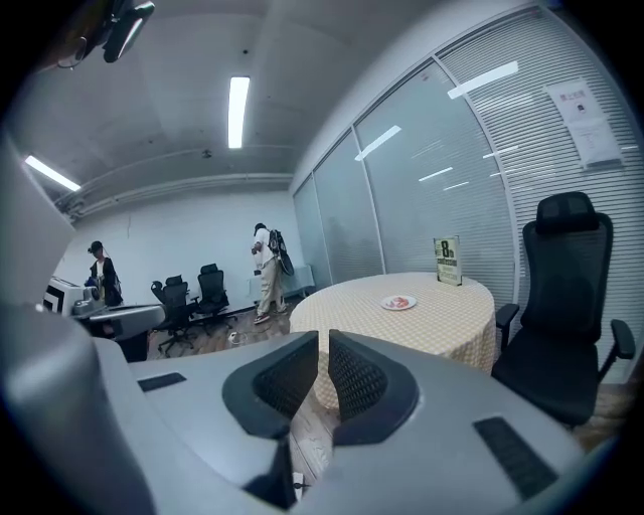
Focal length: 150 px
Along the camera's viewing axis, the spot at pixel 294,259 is 3.3 m out.
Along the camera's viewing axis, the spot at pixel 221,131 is 2.0 m out.
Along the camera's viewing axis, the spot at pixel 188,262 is 2.4 m out.
